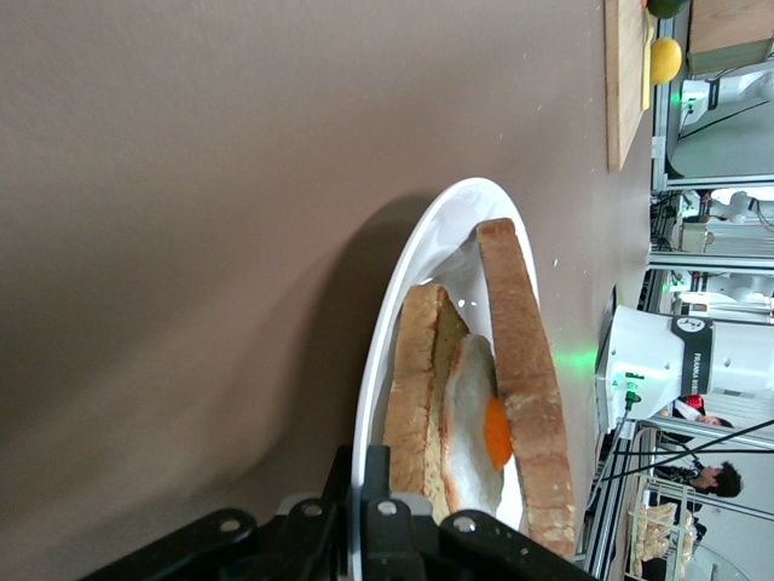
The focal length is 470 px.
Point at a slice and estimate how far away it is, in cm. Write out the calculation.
Pixel: (527, 386)
Endpoints: (500, 394), (557, 382)
Span in pixels = √((557 - 500)² + (394 - 382)²) = 58 px
Actual span ≈ 2.1 cm
Distance = focal length × actual span / span in pixels = 470 × 2.1 / 58 = 17.0 cm
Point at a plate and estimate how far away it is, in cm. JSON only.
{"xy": [439, 253], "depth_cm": 22.1}
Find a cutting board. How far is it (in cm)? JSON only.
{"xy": [624, 127], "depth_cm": 69.2}
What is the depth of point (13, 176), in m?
0.094
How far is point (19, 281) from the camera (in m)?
0.096
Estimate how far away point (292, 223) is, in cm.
15.9
